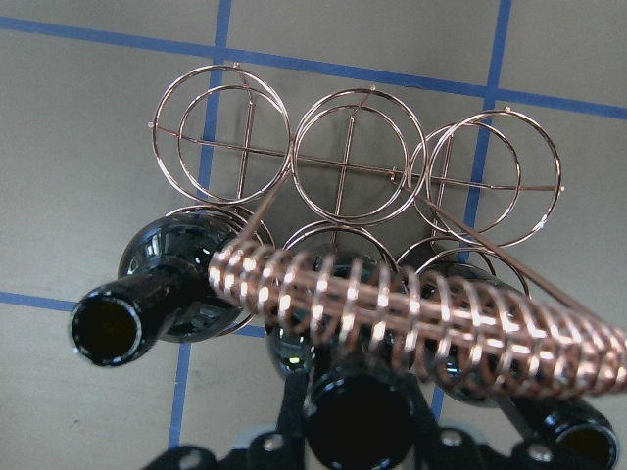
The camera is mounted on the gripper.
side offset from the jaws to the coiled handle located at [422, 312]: right 0.007 metres
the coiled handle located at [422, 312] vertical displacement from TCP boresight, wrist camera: up 0.053 metres
